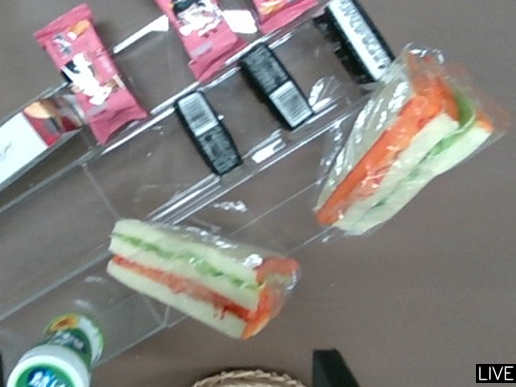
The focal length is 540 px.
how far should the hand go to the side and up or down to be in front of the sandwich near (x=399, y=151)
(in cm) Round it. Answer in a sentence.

For a straight-on approach to the sandwich near (x=399, y=151), shift the end effector 14 centimetres right and 4 centimetres up.

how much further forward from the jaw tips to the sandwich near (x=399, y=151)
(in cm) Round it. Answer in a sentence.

The sandwich near (x=399, y=151) lies ahead of the gripper tips, along the gripper axis, by 20 centimetres.

